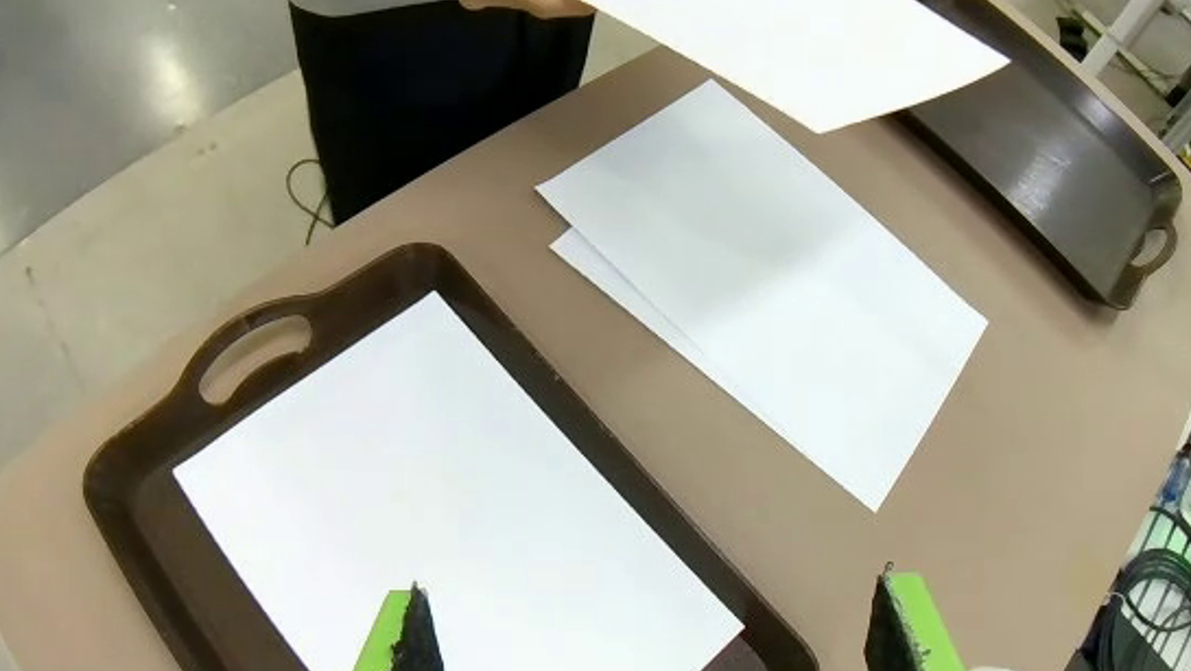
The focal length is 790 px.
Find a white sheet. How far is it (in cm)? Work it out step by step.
Location: (792, 296)
Opposite edges: (609, 145), (935, 416)
Size in pixels = sqrt((935 - 609)**2 + (416 - 145)**2) = 424 px
Actual size ~ 32.7 cm
Distance from the camera = focal length * actual size / size in pixels = 790 * 32.7 / 424 = 60.9 cm
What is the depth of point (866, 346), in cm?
57.4
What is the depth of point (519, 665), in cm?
42.5
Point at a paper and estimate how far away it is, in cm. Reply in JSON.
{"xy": [407, 464], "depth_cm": 46.5}
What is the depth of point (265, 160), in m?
1.581
